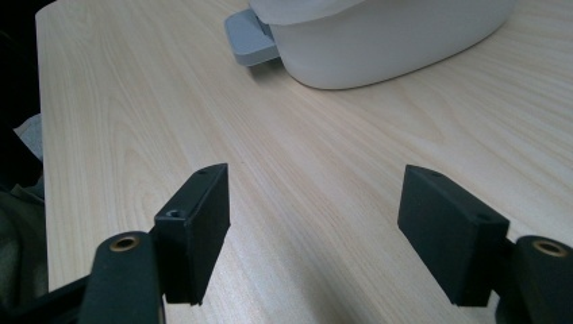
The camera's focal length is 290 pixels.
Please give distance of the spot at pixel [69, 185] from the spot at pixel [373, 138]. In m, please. 0.222m
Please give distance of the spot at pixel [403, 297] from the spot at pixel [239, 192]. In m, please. 0.103m
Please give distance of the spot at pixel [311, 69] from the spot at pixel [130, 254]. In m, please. 0.166m
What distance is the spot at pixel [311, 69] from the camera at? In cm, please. 19.7cm
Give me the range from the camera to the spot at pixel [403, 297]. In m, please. 0.128m
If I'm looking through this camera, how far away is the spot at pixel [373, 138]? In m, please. 0.180m
